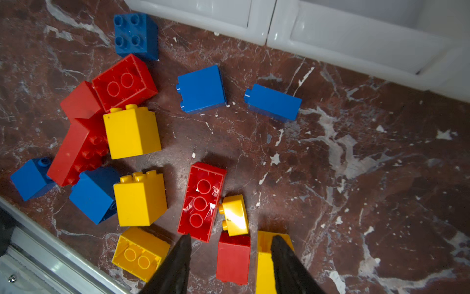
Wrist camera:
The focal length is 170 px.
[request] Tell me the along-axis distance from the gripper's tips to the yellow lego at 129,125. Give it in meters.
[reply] 0.080 meters.
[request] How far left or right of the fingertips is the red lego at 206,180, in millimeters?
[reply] 19 millimeters left.
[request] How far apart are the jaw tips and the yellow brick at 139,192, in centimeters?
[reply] 10.0 centimeters.
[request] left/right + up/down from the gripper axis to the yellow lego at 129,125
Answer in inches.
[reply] 3.4 inches left, 1.5 inches up.
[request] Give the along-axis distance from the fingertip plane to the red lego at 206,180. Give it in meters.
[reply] 0.062 meters.
